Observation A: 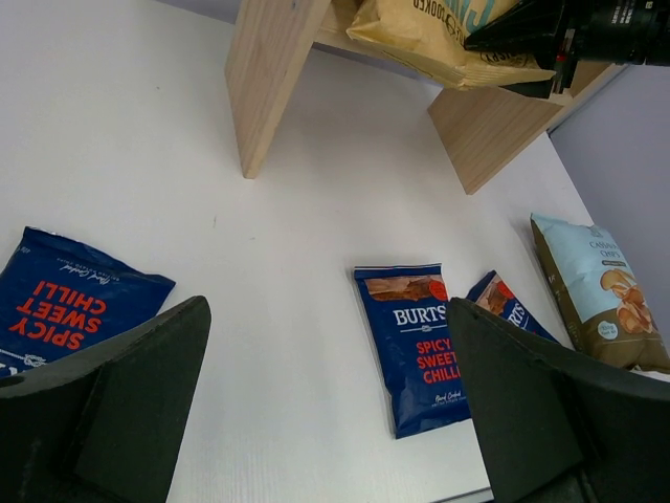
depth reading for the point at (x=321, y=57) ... 71.3 centimetres.
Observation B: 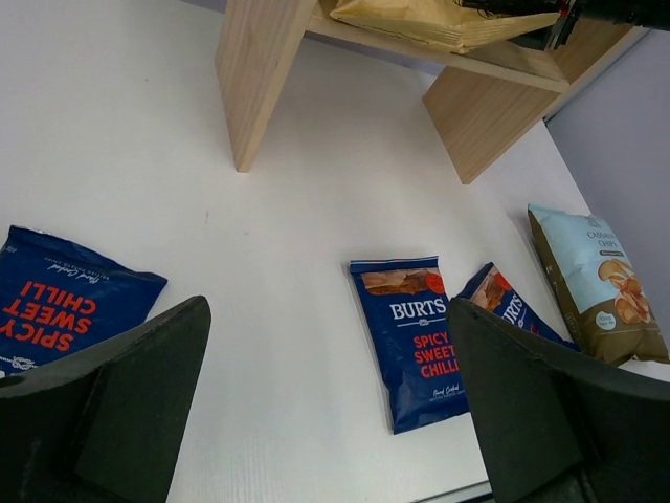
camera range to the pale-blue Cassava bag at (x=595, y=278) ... 60.2 centimetres.
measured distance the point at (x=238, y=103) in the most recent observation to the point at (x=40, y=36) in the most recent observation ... 24.2 centimetres.
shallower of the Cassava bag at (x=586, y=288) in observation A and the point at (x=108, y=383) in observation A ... The point at (x=108, y=383) in observation A.
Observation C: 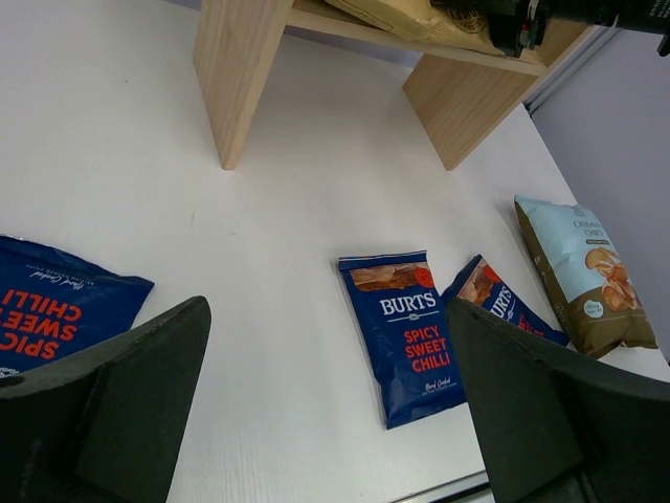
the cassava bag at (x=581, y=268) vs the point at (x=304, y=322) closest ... The point at (x=304, y=322).
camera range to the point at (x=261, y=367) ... 40.2 centimetres.
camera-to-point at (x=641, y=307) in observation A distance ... 61.6 centimetres.
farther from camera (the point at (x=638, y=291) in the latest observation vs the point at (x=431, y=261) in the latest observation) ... The point at (x=638, y=291) in the latest observation.
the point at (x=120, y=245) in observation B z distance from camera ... 39.8 centimetres.
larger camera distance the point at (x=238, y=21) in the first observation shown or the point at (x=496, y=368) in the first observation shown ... The point at (x=238, y=21) in the first observation shown.
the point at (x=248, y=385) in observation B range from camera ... 38.8 centimetres.
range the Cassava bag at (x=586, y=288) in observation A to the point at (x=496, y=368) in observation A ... 60.3 centimetres.
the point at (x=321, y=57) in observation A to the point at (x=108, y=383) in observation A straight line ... 73.3 centimetres.
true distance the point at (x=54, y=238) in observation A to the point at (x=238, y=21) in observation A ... 34.4 centimetres.
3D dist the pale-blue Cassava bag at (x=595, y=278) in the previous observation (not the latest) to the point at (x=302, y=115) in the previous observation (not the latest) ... 49.7 centimetres.
